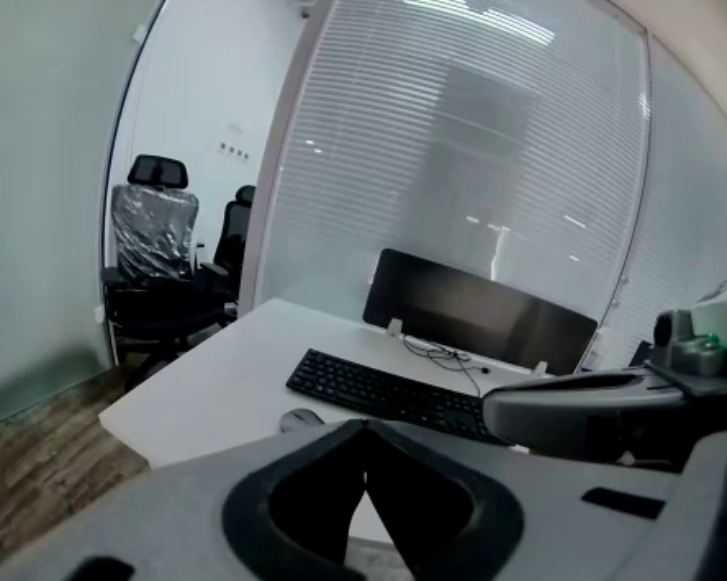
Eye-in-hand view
What is the direct line distance between the point at (275, 246) and the mouse at (303, 419)?
(A) 592 millimetres
(B) 1211 millimetres
A
Estimate the true distance between the point at (490, 288) and the point at (444, 269).
(A) 340 millimetres
(B) 743 millimetres
(C) 155 millimetres
C
Find the difference in distance from the camera, the point at (490, 174) versus the mouse at (303, 419).
(A) 668 millimetres
(B) 339 millimetres
B
Does the gap between the lens and the point at (333, 141) exceed 500 millimetres?
(A) No
(B) Yes
B
Find the depth of the point at (444, 269).
(A) 461 millimetres
(B) 688 millimetres
(C) 1027 millimetres
(D) 1534 millimetres
B
Depth of the point at (275, 246) from the viewer?
(A) 1238 millimetres
(B) 1980 millimetres
(C) 774 millimetres
(D) 484 millimetres
C
i need the depth for the point at (516, 231)
(A) 688 millimetres
(B) 409 millimetres
A
What's the range from the camera to the point at (287, 211)?
(A) 1264 millimetres
(B) 748 millimetres
(C) 442 millimetres
B
